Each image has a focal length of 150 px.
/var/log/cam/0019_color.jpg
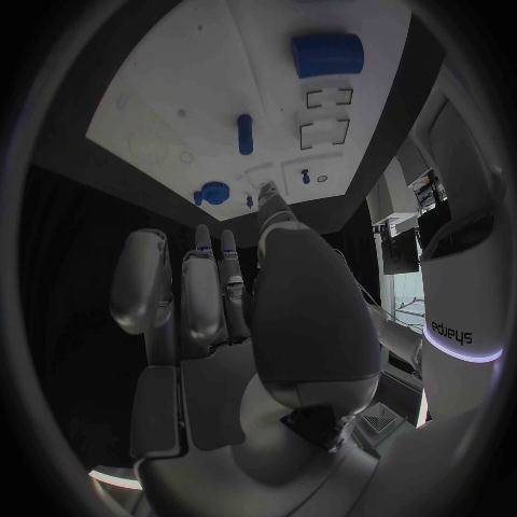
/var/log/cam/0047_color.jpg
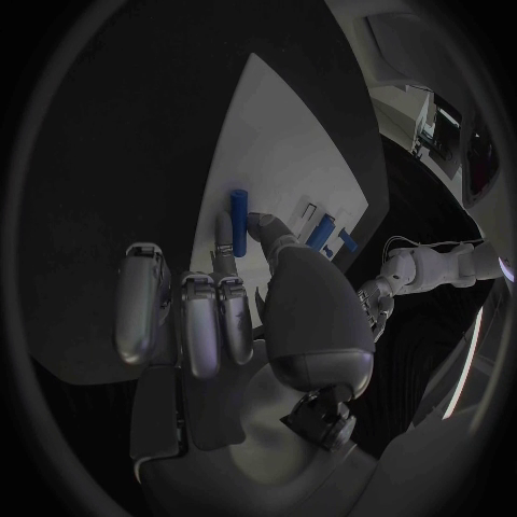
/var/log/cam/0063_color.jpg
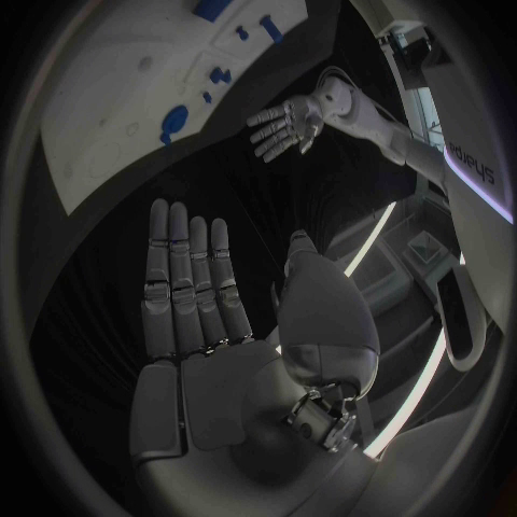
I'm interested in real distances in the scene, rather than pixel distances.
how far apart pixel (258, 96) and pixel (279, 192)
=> About 27.0in.
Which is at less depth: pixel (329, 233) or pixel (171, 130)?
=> That's pixel (171, 130).
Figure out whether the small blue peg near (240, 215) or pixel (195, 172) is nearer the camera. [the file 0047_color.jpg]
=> Pixel (195, 172) is in front.
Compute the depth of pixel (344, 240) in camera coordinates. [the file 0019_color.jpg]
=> That's 48.9in.
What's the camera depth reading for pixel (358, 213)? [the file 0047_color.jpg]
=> Somewhere near 12.2in.
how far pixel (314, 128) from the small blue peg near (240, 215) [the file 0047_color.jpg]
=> I'd say 4.2in.
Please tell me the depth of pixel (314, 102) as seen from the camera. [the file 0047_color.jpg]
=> 4.0in from the camera.
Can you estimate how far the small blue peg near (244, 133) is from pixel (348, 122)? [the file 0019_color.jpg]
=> The distance is about 5.2in.
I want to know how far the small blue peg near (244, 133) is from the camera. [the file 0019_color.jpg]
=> Maybe 5.3in.
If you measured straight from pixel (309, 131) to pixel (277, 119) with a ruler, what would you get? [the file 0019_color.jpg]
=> It comes to 1.7in.
